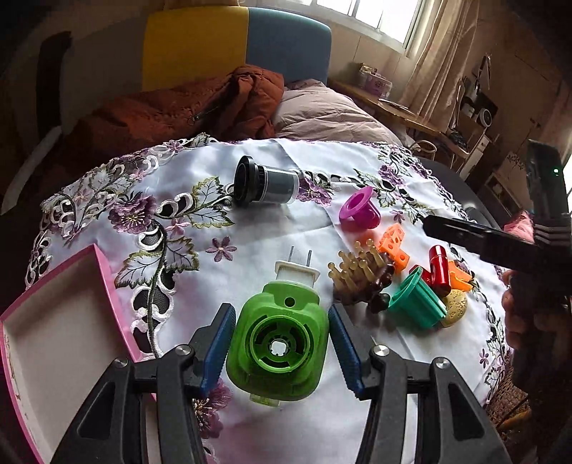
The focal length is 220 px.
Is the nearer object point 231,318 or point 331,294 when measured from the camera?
point 231,318

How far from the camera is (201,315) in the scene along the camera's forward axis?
16.9 centimetres

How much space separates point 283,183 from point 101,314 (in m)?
0.23

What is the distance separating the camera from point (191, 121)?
17.17 inches

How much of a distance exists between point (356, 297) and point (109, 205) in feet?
0.99

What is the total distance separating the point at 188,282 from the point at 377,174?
1.203 ft

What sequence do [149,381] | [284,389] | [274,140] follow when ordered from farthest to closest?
[274,140], [284,389], [149,381]

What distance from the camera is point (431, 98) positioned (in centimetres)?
100.4

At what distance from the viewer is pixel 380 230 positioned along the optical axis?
27.8 cm

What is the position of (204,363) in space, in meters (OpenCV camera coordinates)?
(-0.029, 0.042, 0.070)

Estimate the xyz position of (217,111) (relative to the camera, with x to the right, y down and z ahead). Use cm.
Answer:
(-16.3, -35.5, 47.0)

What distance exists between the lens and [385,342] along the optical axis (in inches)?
7.23

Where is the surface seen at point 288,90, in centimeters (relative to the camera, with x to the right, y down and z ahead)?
(2.7, -59.4, 66.3)

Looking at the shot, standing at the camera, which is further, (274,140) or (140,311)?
(274,140)

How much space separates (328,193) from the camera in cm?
30.1

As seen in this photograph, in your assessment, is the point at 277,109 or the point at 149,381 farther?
the point at 277,109

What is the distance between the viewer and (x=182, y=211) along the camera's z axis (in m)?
0.23

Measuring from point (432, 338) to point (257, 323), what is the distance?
217mm

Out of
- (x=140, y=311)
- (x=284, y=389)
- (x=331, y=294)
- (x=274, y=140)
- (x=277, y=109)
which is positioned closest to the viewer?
(x=284, y=389)

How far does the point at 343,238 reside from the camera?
9.99 inches

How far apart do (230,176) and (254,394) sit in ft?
0.84

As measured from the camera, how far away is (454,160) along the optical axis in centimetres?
142.5

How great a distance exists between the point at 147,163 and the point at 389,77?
1591 mm
